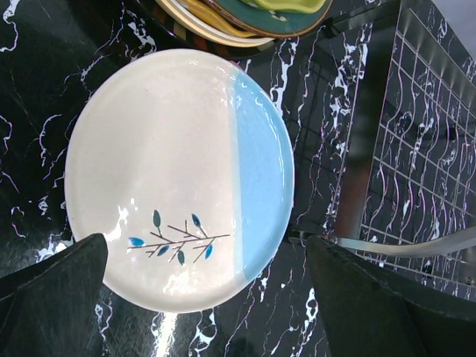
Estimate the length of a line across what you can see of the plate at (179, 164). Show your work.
True size ≈ 20.6 cm
Edges: (111, 76), (247, 283)
Apparent size = √((247 − 111)² + (283 − 76)²) = 248 px
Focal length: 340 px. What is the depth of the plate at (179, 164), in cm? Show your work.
Distance = focal length × true size / apparent size = 340 × 20.6 / 248 = 28.2 cm
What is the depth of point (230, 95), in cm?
29.3
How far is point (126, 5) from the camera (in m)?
0.27
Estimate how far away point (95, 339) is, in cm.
27.4
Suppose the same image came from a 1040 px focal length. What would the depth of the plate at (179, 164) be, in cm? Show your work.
Distance = focal length × true size / apparent size = 1040 × 20.6 / 248 = 86.4 cm
